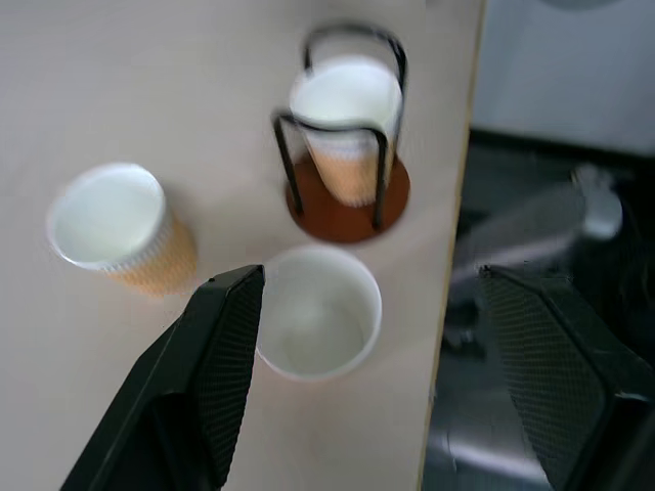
What's the distance to point (161, 303) from the camera position (centimetres)? 32 centimeters
Would point (601, 241) be more than 27 centimeters from the camera in this shot? Answer yes or no. yes
How far is it from point (227, 181) over to point (628, 370) (centimetres)? 34 centimeters
For this image, determine the depth of point (159, 235). (in centimetres) 27 centimeters
